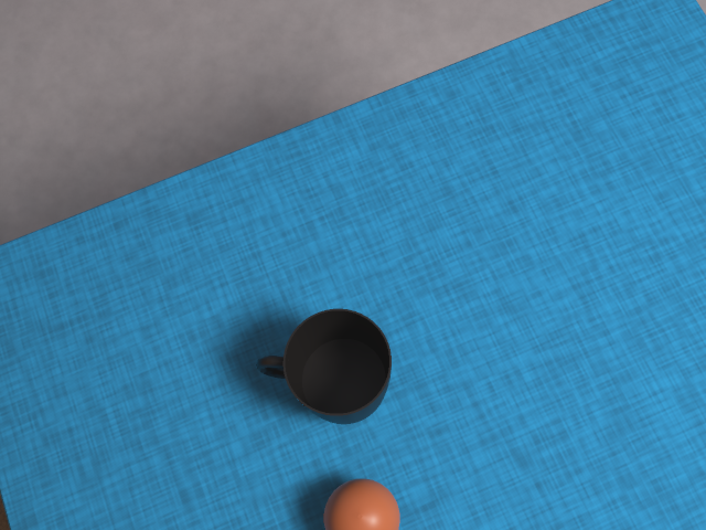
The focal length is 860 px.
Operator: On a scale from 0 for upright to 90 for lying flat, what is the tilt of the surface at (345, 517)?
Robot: 68 deg
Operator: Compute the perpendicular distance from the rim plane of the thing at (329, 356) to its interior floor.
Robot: 3.4 in
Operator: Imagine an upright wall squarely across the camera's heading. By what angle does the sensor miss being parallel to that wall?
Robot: 71 deg
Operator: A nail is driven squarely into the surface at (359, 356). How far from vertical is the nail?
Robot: 0 deg
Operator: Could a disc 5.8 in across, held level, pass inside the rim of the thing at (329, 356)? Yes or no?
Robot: No
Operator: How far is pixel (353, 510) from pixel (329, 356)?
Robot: 6.2 in
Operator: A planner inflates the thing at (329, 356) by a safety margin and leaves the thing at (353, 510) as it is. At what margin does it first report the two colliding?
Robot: 2.0 in
